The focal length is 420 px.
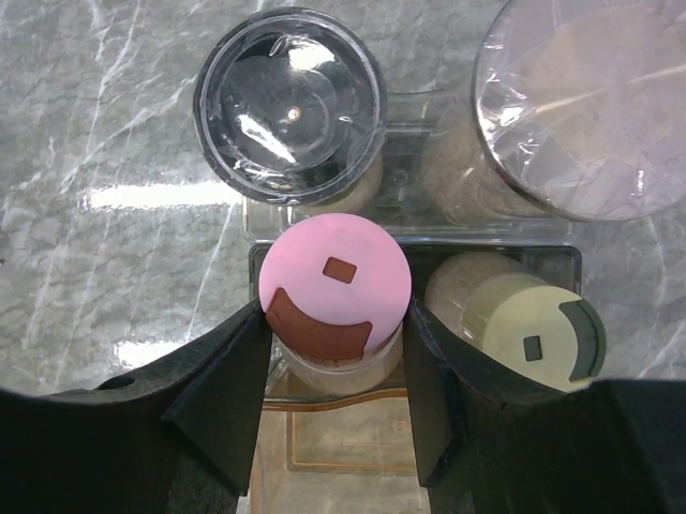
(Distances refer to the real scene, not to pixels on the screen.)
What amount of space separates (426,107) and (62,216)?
0.248m

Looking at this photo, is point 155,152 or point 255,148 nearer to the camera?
point 255,148

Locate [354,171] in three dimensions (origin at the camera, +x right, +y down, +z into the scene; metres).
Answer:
(0.001, -0.026, 0.133)

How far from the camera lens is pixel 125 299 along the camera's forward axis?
279mm

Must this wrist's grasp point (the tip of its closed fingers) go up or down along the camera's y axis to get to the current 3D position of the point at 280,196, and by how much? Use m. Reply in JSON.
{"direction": "up", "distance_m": 0.037}

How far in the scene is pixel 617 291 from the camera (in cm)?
26.2

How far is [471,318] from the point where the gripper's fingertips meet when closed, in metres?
0.061

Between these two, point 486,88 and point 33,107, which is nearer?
point 486,88

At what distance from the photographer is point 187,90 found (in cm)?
26.9

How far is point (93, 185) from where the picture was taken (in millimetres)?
276

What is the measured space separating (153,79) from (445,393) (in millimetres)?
279

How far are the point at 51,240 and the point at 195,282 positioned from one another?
0.102 metres

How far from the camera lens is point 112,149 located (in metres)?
0.273

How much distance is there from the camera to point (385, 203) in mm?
266

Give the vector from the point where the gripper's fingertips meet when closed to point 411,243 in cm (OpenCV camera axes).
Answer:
(3.7, -2.5, 7.6)

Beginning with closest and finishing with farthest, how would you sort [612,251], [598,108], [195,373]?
[195,373]
[598,108]
[612,251]

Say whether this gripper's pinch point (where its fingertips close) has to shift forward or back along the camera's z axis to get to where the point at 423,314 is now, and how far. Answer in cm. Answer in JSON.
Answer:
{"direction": "back", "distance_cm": 2.6}

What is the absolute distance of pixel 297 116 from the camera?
0.433ft

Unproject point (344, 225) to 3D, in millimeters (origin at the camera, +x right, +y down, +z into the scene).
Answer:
(-2, -9, 132)

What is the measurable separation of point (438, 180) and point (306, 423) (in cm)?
17.8

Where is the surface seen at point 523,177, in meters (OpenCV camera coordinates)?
(0.044, -0.020, 0.107)

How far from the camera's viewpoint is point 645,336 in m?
0.263

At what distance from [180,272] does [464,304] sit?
0.606 feet

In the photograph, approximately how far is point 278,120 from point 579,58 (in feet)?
0.278

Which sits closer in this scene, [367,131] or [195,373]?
[195,373]

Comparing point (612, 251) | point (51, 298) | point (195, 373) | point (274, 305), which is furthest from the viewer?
point (51, 298)

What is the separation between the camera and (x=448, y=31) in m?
0.258
